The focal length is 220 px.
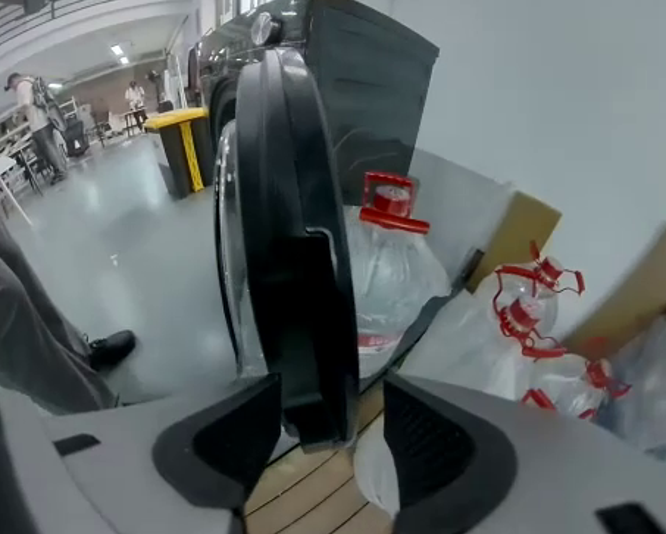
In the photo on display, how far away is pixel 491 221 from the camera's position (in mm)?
739

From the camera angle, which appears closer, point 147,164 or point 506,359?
point 506,359

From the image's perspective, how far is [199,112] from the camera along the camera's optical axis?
1.119 m

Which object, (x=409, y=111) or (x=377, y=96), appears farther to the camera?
(x=409, y=111)

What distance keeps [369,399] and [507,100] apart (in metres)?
1.196

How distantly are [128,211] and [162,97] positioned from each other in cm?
427.5

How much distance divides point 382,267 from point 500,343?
0.941 ft

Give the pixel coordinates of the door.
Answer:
(293,271)

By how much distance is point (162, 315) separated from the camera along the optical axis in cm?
74.9

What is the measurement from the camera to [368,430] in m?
0.592

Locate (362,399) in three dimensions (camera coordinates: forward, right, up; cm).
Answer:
(67.9, 9.9, -44.5)

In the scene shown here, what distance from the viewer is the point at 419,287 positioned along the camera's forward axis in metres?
0.402

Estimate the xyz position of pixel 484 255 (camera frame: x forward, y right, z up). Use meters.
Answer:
(0.864, 0.661, 0.053)

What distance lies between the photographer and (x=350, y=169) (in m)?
0.516

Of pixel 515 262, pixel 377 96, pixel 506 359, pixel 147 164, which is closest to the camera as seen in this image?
pixel 506 359

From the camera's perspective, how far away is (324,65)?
1.014 ft

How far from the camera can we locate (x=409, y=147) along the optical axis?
2.178ft

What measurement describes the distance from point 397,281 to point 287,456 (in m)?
0.610
